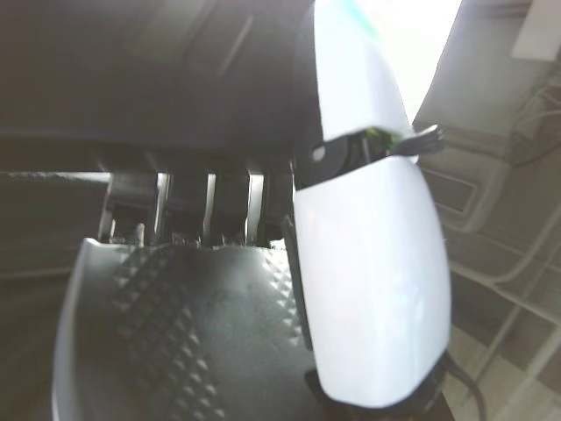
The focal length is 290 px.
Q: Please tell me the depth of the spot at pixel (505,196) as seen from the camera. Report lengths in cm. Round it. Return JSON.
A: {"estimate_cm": 194}
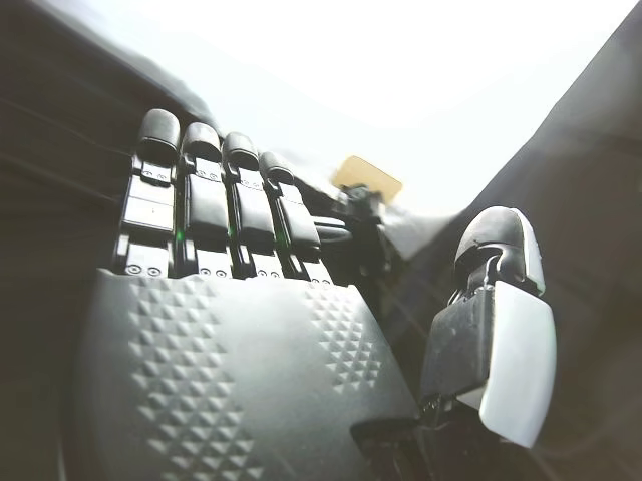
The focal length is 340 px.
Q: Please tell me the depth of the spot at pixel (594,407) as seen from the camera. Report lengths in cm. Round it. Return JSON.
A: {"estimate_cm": 170}
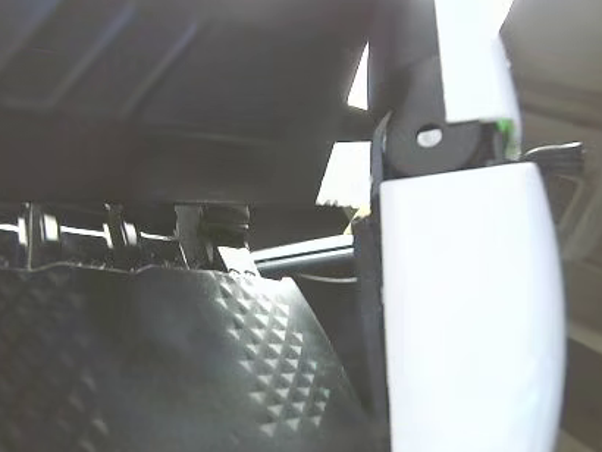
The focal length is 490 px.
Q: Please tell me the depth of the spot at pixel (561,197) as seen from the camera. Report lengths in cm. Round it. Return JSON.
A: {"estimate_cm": 217}
